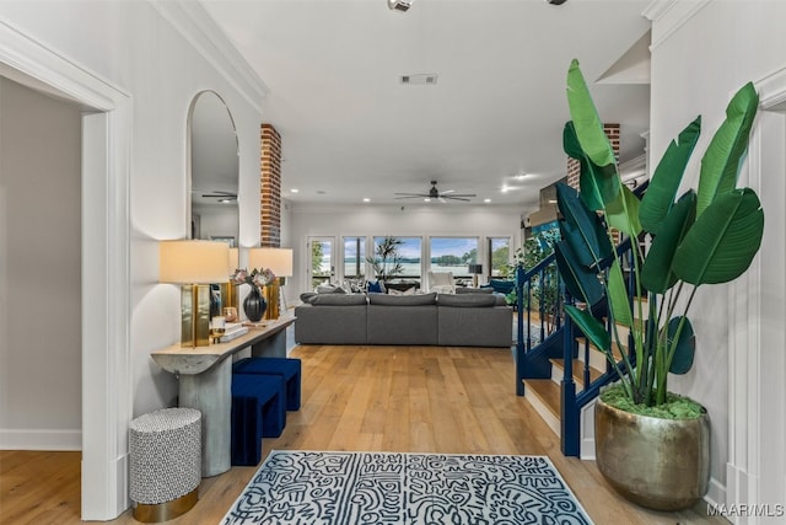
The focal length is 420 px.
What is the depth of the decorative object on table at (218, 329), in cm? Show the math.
Edges: (218, 315), (216, 343)
Physical size ≈ 17.1 cm
Apparent size = √((218 − 216)² + (343 − 315)²) = 28 px
Distance = focal length × physical size ÷ apparent size = 420 × 17.1 ÷ 28 = 256.5 cm
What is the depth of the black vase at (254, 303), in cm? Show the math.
Edges: (254, 284), (254, 322)
Physical size ≈ 30.0 cm
Apparent size = 322 − 284 = 38 px
Distance = focal length × physical size ÷ apparent size = 420 × 30.0 ÷ 38 = 331.6 cm
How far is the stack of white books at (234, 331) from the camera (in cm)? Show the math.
Edges: (220, 338), (248, 327)
Physical size ≈ 20.2 cm
Apparent size = √((248 − 220)² + (338 − 327)²) = 30 px
Distance = focal length × physical size ÷ apparent size = 420 × 20.2 ÷ 30 = 282.8 cm
